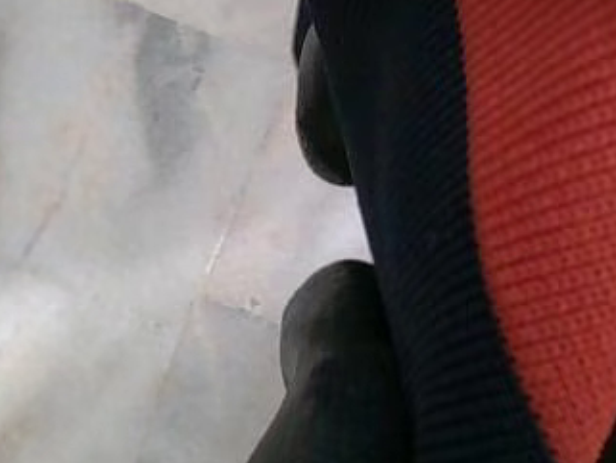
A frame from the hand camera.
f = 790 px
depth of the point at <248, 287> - 79 cm
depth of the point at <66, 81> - 85 cm
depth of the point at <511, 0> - 6 cm
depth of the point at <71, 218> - 82 cm
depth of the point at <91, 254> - 81 cm
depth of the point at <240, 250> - 80 cm
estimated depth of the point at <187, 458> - 76 cm
